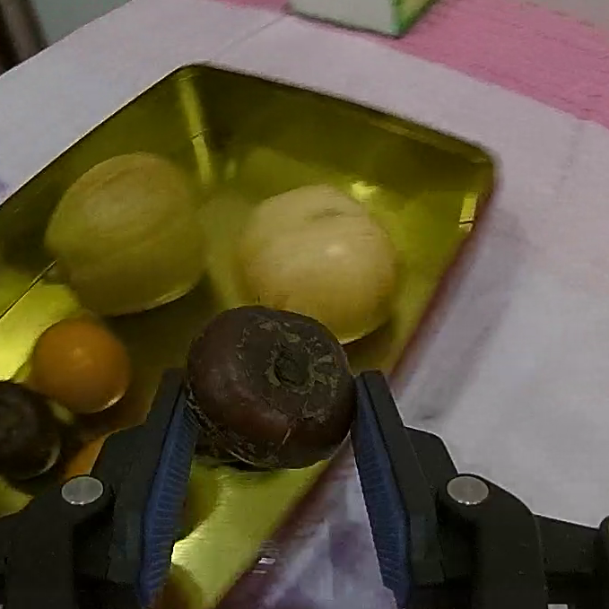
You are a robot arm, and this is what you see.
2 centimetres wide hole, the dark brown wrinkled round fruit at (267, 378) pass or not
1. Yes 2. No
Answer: 2.
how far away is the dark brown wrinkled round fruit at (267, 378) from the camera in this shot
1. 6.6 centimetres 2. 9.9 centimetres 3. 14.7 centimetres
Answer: 2.
